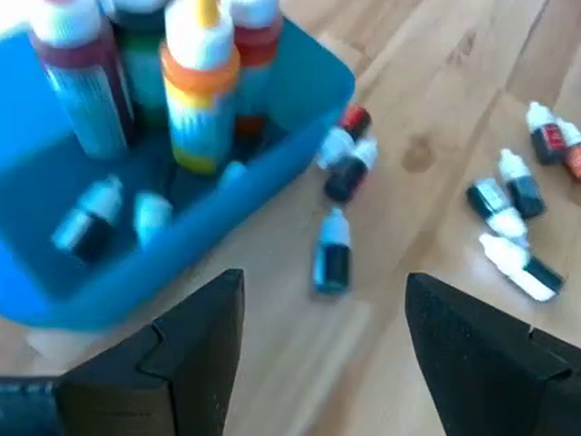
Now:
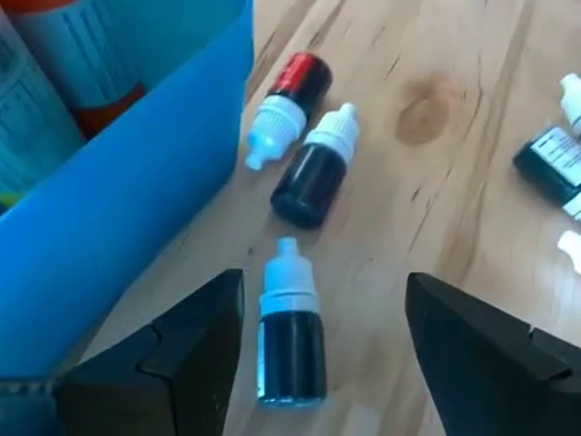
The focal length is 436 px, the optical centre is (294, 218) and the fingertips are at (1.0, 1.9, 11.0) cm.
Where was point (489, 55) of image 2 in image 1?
[464, 127]
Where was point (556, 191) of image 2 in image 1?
[484, 211]
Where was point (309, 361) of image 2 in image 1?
[345, 268]
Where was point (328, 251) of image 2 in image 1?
[353, 219]
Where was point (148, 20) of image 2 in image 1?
[286, 77]
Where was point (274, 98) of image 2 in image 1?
[338, 129]
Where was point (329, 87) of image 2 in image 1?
[369, 128]
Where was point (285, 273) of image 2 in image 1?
[335, 225]
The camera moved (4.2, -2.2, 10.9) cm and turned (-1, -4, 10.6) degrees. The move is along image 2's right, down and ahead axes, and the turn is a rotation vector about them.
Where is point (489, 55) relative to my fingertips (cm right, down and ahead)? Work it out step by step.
In image 1: (464, 127)
Lens distortion: small
Without the rotation = (464, 127) rotated by (1, 4, -10.6) degrees = (479, 83)
Disparity in y = 83 - 55 = 28 px
Pixels from centre = 83 - 218 = -135 px
Depth = (focal length × move down - pixels from centre × move ahead) / disparity = (436 × (-2.2) - (-135) × 10.9) / 28 = (-959.2 - (-1471.5)) / 28 = 512.3 / 28 = 18.3 cm
Right of the camera = (x - centre x) × depth / focal length = (489 - 294) × 18.3 / 436 = 8.2 cm
Down from the camera = (y - centre y) × depth / focal length = (55 - 218) × 18.3 / 436 = -6.8 cm
From the fingertips = (right, down, depth) - fingertips = (8.2, -6.8, 18.3) - (1.0, 1.9, 11.0) = (7.2, -8.7, 7.3) cm
Between the fingers? no
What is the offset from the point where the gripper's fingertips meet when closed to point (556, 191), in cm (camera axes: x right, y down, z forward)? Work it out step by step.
In image 1: (484, 211)
Lens distortion: small
Without the rotation = (484, 211) rotated by (1, 4, -10.6) degrees = (516, 164)
Disparity in x = 516 - 556 = -40 px
Pixels from centre = 516 - 294 = 222 px
Depth = (focal length × move right - pixels from centre × move ahead) / disparity = (436 × 4.2 - 222 × 10.9) / (-40) = (1831.2 - 2419.8) / (-40) = -588.6 / (-40) = 14.7 cm
Right of the camera = (x - centre x) × depth / focal length = (556 - 294) × 14.7 / 436 = 8.8 cm
Down from the camera = (y - centre y) × depth / focal length = (191 - 218) × 14.7 / 436 = -0.9 cm
From the fingertips = (right, down, depth) - fingertips = (8.8, -0.9, 14.7) - (1.0, 1.9, 11.0) = (7.8, -2.8, 3.7) cm
Between the fingers? no
